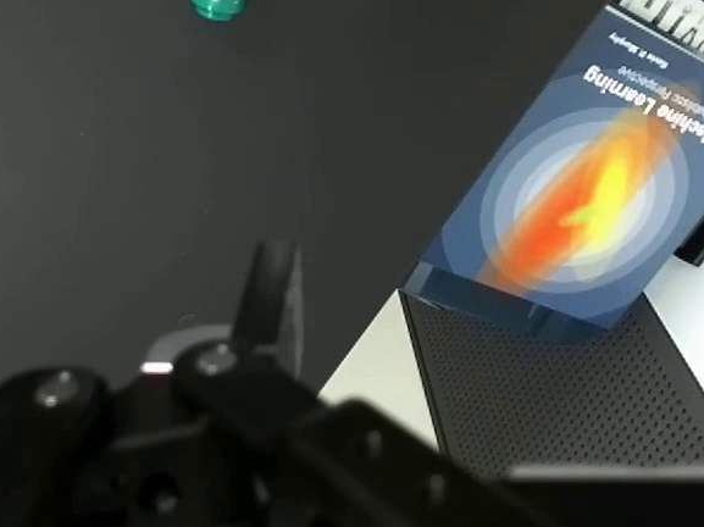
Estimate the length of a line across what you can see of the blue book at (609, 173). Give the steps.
Real size ≈ 28.3 cm
Opposite edges: (499, 323), (698, 53)
Size in pixels = √((698 - 499)² + (323 - 53)²) = 335 px
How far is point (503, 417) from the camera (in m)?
0.94
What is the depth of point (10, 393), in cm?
10.7
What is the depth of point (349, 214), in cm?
39.8
